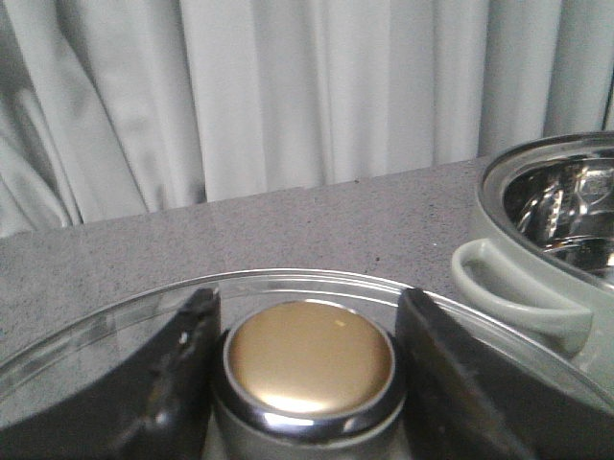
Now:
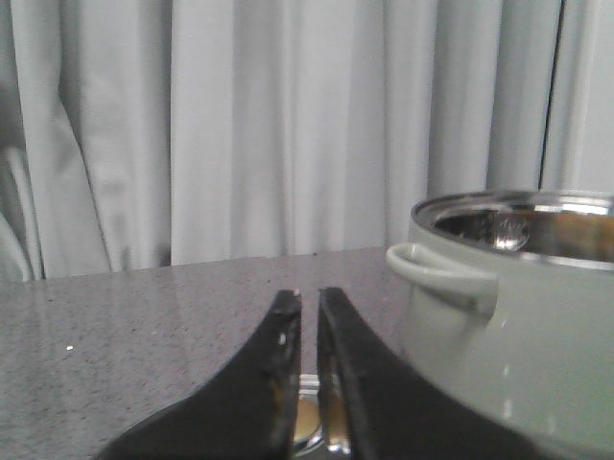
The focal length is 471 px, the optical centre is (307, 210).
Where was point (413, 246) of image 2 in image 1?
[482, 244]
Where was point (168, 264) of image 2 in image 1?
[204, 199]
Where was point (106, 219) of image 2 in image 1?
[134, 159]
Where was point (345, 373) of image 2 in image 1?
on the gripper
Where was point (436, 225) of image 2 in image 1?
[506, 195]
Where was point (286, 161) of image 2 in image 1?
[321, 79]
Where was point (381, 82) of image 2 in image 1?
out of view
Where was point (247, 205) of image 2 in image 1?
[281, 133]
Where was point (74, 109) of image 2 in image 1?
[80, 39]
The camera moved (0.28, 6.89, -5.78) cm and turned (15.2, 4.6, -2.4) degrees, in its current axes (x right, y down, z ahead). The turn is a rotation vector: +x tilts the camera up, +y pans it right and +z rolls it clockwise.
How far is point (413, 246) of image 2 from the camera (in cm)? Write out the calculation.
Match in image 1: (482, 244)
Lens distortion: small
Without the rotation = (482, 244) rotated by (-15.2, -4.6, 2.4) degrees = (444, 379)
Parallax in y = 379 − 246 = 133 px
Pixels from centre = 379 − 210 = 169 px
Depth = (focal length × move down − pixels from centre × move ahead) / parallax = (471 × 6.89 − 169 × (-5.78)) / 133 = (3245.19 − (-976.82)) / 133 = 4222.01 / 133 = 31.7 cm
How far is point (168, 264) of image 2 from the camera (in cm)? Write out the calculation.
Match in image 1: (204, 199)
Lens distortion: small
Without the rotation = (204, 199) rotated by (-15.2, -4.6, 2.4) degrees = (158, 322)
Parallax in y = 322 − 264 = 58 px
Pixels from centre = 322 − 210 = 112 px
Depth = (focal length × move down − pixels from centre × move ahead) / parallax = (471 × 6.89 − 112 × (-5.78)) / 58 = (3245.19 − (-647.36)) / 58 = 3892.55 / 58 = 67.1 cm
